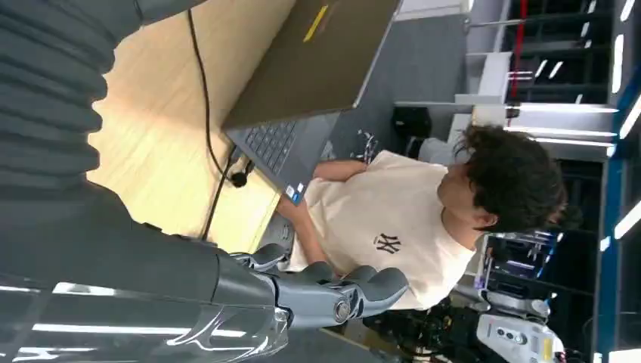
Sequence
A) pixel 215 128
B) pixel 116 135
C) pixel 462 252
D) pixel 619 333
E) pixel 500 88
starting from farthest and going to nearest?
pixel 500 88 → pixel 619 333 → pixel 462 252 → pixel 215 128 → pixel 116 135

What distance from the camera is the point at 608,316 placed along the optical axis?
429.7 cm

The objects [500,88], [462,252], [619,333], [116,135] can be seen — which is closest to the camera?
[116,135]

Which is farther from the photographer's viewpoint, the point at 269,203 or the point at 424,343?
the point at 424,343

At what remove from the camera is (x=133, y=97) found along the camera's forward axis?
1.225ft

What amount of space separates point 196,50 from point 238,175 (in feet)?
0.610

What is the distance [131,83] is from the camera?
0.369m

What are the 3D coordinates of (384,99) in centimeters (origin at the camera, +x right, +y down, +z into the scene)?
(57.1, -76.4, 294.6)

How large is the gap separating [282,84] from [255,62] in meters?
0.127

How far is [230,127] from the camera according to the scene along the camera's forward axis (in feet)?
1.508

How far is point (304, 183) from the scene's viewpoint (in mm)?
678

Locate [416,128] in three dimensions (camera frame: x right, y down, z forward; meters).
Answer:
(0.911, -0.529, 3.130)

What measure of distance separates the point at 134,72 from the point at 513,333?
6.248ft

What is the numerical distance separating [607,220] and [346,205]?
19.659ft

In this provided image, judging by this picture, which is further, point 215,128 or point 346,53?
point 215,128

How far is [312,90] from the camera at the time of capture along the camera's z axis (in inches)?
14.49

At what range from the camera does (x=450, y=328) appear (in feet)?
5.732

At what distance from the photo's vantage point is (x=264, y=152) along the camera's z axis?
559 millimetres

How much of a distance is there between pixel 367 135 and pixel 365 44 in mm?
2455

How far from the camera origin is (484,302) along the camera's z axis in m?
1.913

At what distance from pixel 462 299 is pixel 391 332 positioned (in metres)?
0.495

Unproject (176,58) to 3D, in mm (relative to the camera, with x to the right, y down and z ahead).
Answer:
(-182, -158, 410)

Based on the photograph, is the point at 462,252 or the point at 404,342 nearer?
the point at 462,252
